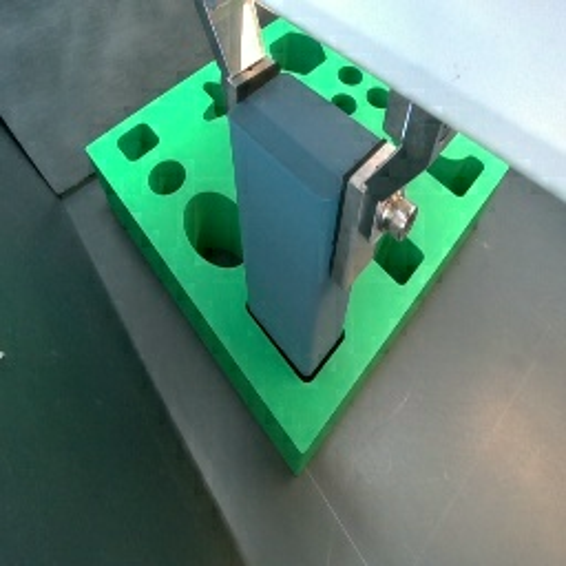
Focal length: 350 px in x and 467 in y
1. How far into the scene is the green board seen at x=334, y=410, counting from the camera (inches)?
Close to 7.1 inches.
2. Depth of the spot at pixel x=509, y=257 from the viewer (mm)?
283 millimetres, roughly.
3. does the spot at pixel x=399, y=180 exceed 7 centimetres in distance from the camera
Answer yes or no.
yes
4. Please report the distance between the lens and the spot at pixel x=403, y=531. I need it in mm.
Depth: 201 millimetres.
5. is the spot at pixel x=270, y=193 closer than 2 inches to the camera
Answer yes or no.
no
